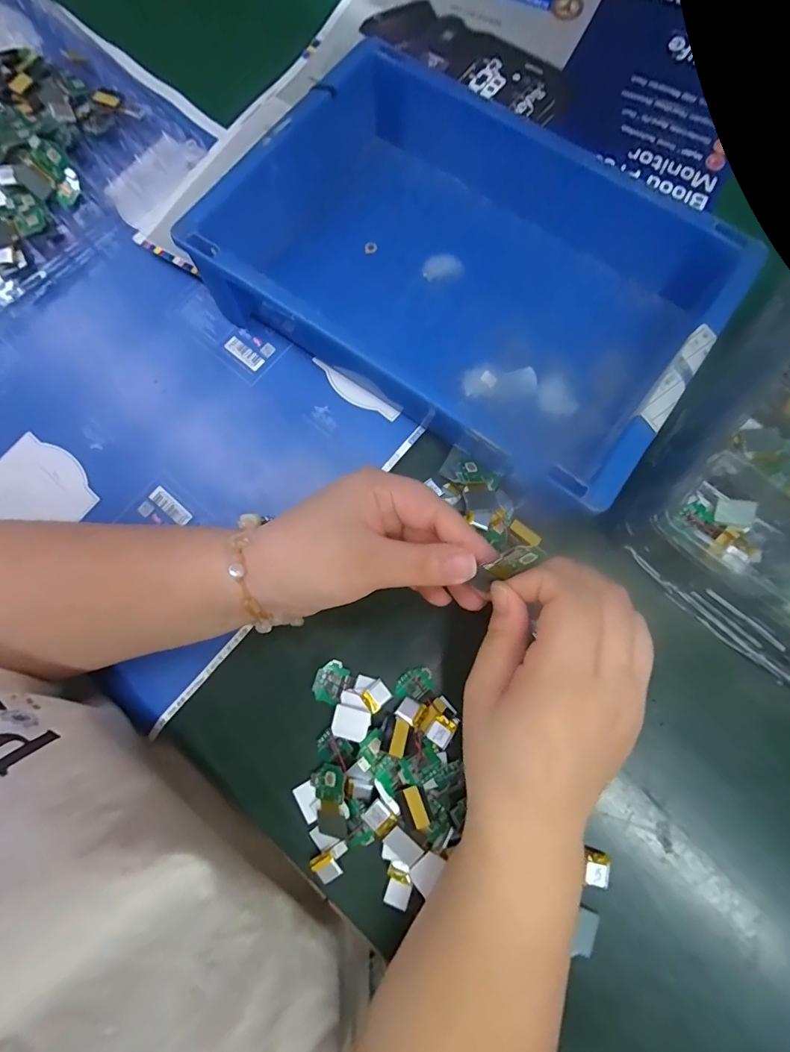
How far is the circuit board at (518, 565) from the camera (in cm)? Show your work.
Edge pixels: (488, 575), (540, 549)
Actual size: about 2.7 cm
Apparent size = sqrt((540 - 488)^2 + (575 - 549)^2) = 58 px
Focal length: about 470 px
Distance from the camera = focal length * actual size / apparent size = 470 * 2.7 / 58 = 21.9 cm
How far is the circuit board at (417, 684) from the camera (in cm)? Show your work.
Edge pixels: (394, 685), (435, 685)
Actual size: about 2.5 cm
Apparent size = 435 - 394 = 41 px
Distance from the camera = focal length * actual size / apparent size = 470 * 2.5 / 41 = 28.7 cm
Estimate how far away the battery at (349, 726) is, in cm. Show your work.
Edge pixels: (332, 719), (369, 728)
Actual size: about 2.3 cm
Apparent size = sqrt((369 - 332)^2 + (728 - 719)^2) = 38 px
Distance from the camera = focal length * actual size / apparent size = 470 * 2.3 / 38 = 28.4 cm
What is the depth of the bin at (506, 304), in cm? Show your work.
Edge pixels: (239, 159), (685, 389)
Actual size: about 33.8 cm
Apparent size = sqrt((685 - 239)^2 + (389 - 159)^2) = 502 px
Distance from the camera = focal length * actual size / apparent size = 470 * 33.8 / 502 = 31.6 cm
